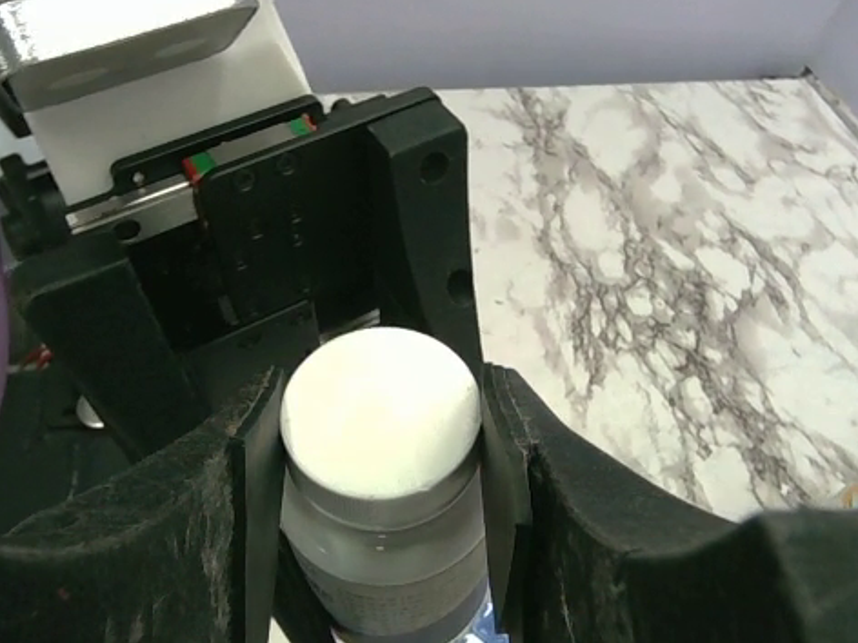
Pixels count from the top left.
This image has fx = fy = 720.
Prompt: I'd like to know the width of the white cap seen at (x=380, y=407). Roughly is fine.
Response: Approx. 0.04 m

